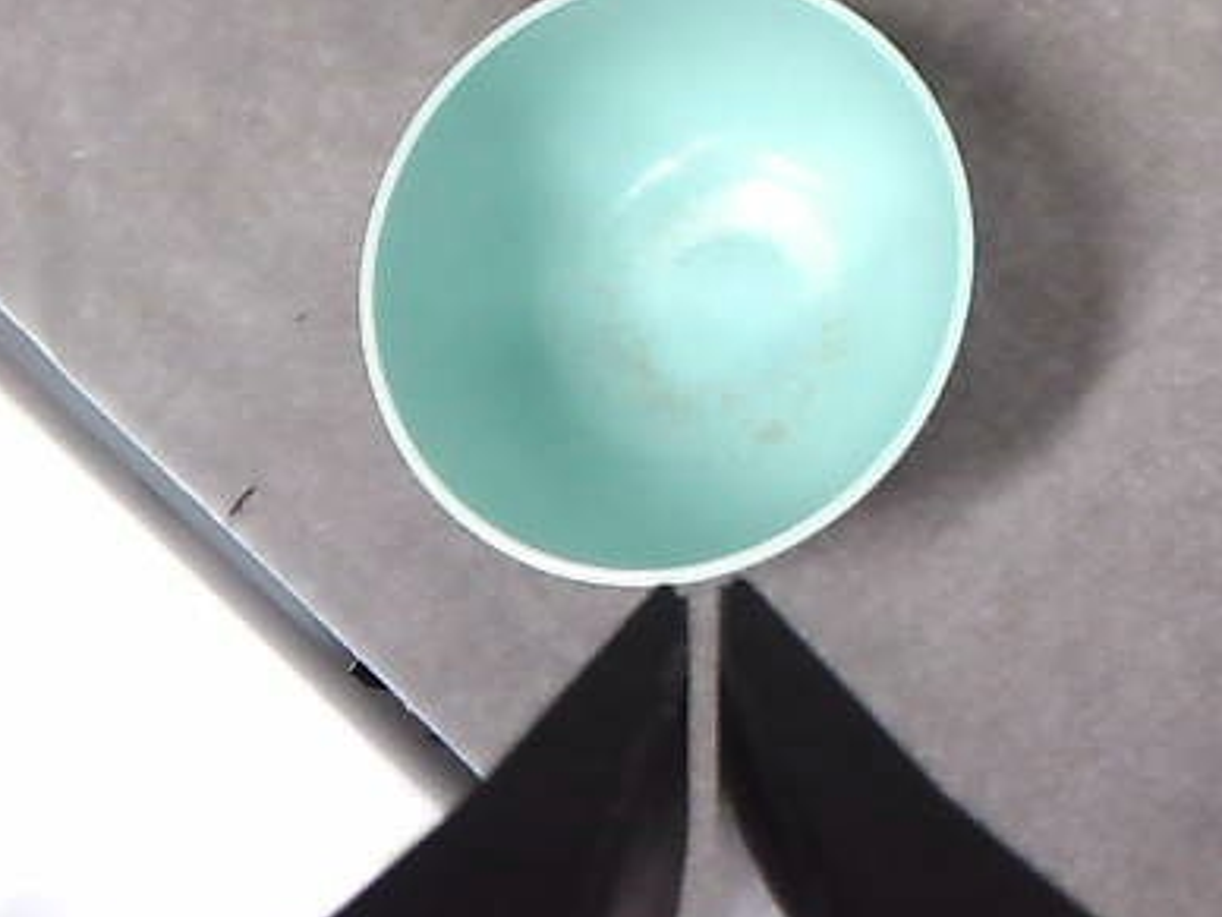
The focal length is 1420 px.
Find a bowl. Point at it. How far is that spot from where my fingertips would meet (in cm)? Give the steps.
Where the fingertips would meet: pixel (707, 630), depth ~ 12.3 cm
Bowl: pixel (666, 247), depth ~ 32.0 cm
Forward = object depth - fingertip depth = 32.0 - 12.3 = 19.7 cm
Right of the fingertips ~ -0.8 cm
Down from the fingertips ~ -3.9 cm
Total distance = sqrt(forward**2 + right**2 + down**2) = sqrt(19.7**2 + (-0.8)**2 + (-3.9)**2) = 20.1 cm
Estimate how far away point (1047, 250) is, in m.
0.301
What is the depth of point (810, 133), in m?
0.305
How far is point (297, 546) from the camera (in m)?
0.334
